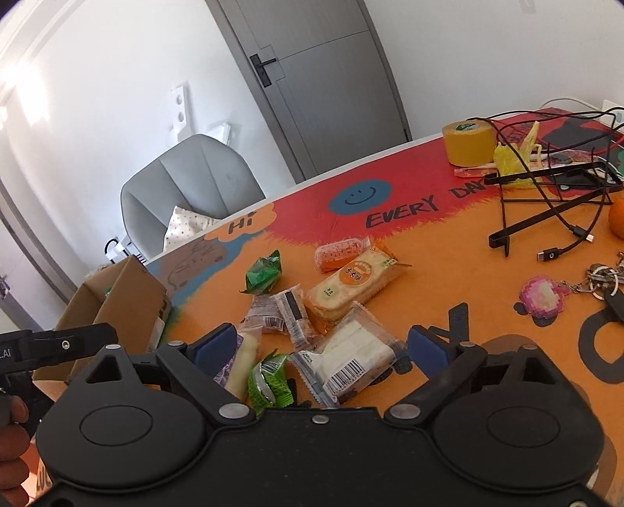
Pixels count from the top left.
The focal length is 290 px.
(1) Checking: how far is pixel column 399, row 370 from my camera right now?
Solution: 202 millimeters.
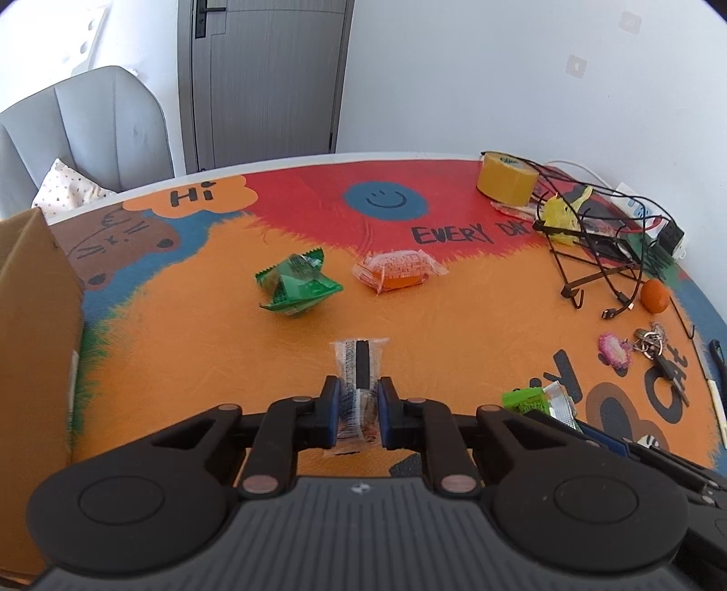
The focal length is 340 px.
(2) Checking: how far is pixel column 230, row 389 from my camera right now?
Solution: 186 millimeters.
